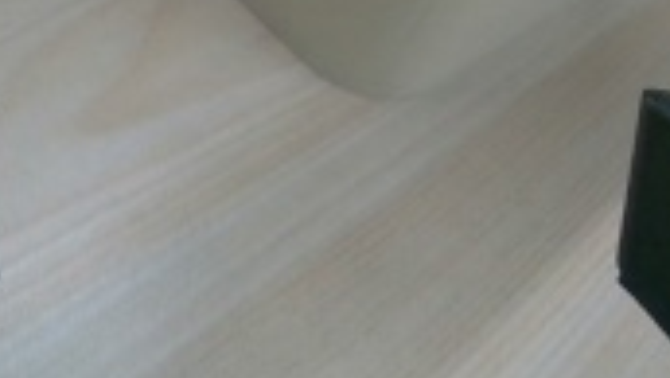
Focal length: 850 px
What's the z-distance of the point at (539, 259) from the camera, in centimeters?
21.3 centimeters, roughly.

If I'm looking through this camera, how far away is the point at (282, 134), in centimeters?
About 20.6 centimeters.

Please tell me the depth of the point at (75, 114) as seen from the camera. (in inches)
It's 7.4 inches away.

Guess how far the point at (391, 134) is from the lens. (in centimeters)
Maybe 21.7 centimeters.

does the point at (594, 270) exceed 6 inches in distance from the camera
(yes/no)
yes

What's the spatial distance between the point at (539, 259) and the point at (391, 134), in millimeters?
It's about 46 millimeters.

